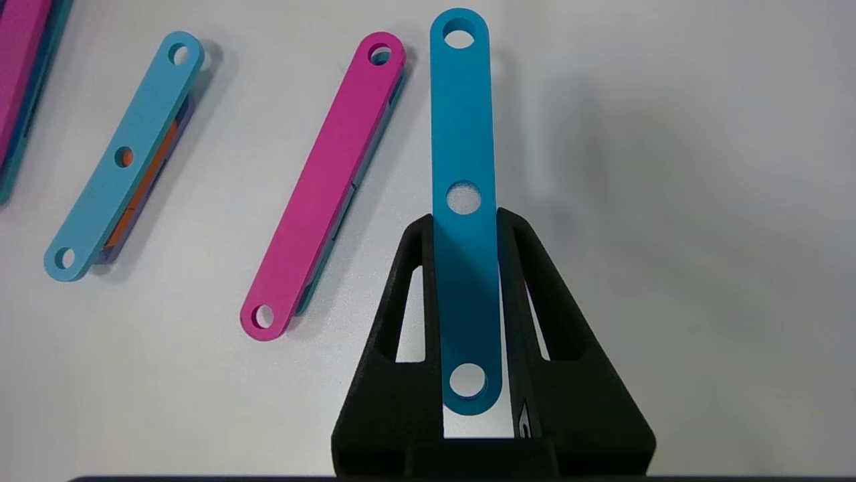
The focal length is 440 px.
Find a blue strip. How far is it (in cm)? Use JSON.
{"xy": [461, 134], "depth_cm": 13.0}
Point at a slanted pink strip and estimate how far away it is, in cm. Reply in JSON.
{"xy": [328, 181], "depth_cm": 16.9}
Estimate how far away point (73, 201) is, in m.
0.20
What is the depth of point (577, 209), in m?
0.17
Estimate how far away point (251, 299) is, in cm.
17.0
